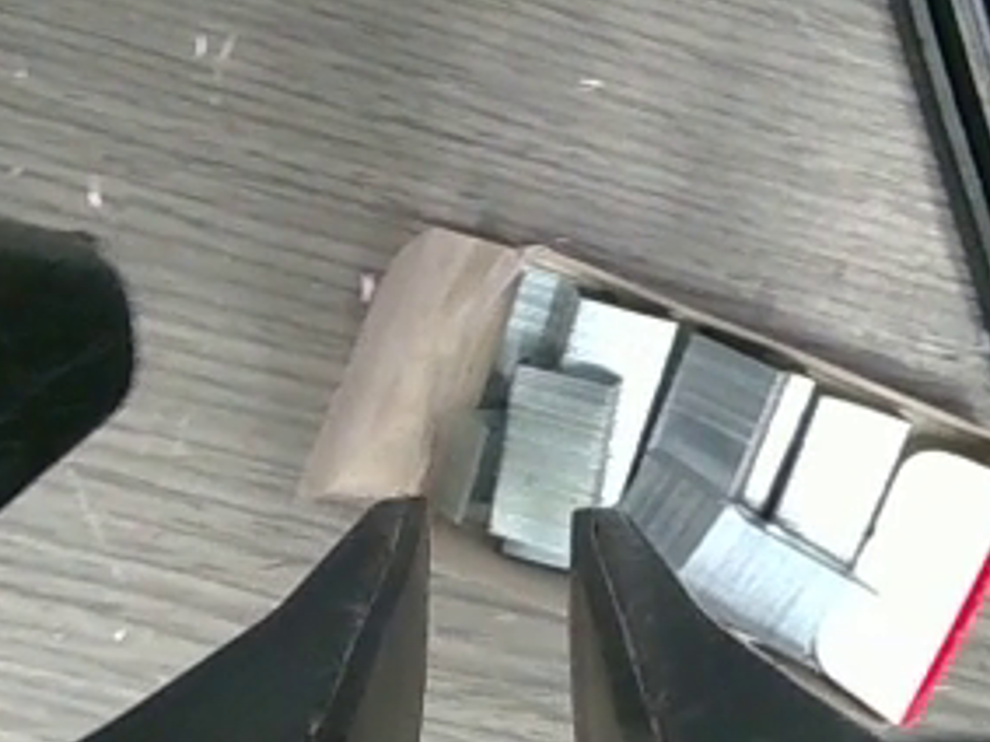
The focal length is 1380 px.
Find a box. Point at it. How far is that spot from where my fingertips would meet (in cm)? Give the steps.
Where the fingertips would meet: pixel (496, 537), depth ≈ 14.9 cm
Box: pixel (439, 376), depth ≈ 16.3 cm
Forward = object depth − fingertip depth = 16.3 − 14.9 = 1.4 cm
Right of the fingertips ≈ -0.7 cm
Down from the fingertips ≈ -1.7 cm
Total distance = √(forward² + right² + down²) = √(1.4² + (-0.7)² + (-1.7)²) = 2.3 cm
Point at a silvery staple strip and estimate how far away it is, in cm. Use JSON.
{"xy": [561, 407], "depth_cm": 16.3}
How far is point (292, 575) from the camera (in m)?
0.18
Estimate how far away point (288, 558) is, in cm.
18.0
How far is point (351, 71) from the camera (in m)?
0.16
